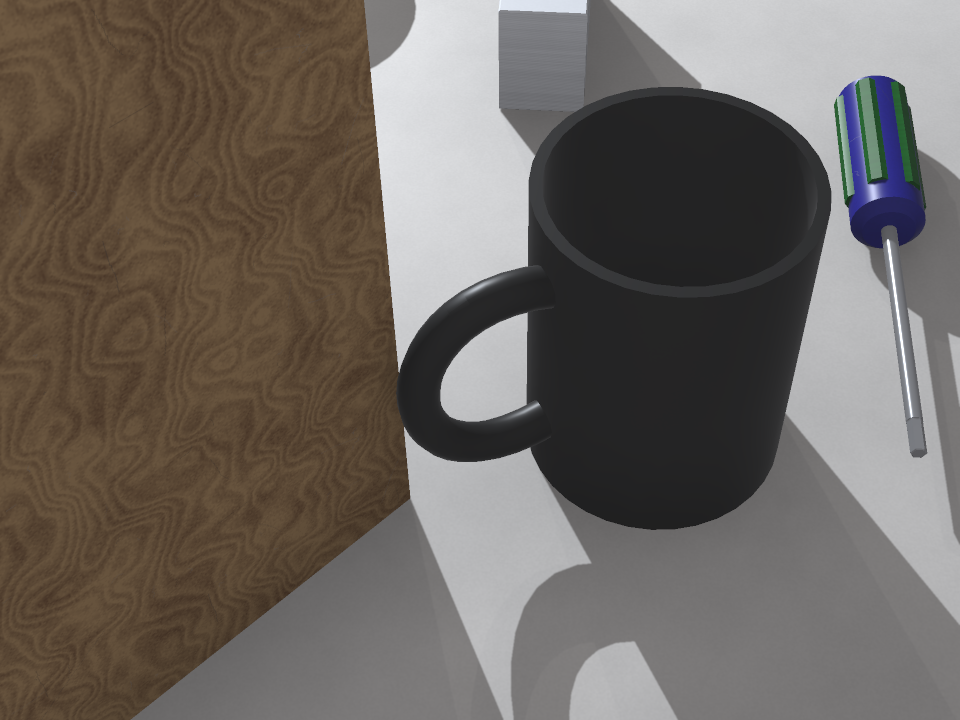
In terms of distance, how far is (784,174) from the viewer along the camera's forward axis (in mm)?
351

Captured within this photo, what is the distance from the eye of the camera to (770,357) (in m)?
0.339

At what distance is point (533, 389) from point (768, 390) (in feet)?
0.191

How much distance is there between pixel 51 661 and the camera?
12.34 inches

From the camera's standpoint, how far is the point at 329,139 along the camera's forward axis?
0.927 feet

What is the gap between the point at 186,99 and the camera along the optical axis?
0.250 metres

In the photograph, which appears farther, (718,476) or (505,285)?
(718,476)

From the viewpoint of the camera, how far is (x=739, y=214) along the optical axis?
0.373m

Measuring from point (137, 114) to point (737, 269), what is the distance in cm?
18.7

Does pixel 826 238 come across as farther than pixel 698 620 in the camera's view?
Yes

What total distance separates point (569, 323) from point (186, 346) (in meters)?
0.090

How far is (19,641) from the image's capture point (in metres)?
0.301

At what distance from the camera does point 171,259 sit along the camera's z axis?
10.63 inches

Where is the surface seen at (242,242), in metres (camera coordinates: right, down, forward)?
(-0.044, -0.022, 0.281)

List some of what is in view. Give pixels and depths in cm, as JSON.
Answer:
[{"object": "mug", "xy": [633, 353], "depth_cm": 33.0}]

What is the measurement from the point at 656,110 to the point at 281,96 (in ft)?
0.388

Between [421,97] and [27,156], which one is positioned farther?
[421,97]

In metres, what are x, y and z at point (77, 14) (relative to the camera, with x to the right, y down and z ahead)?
(-0.059, -0.051, 0.224)
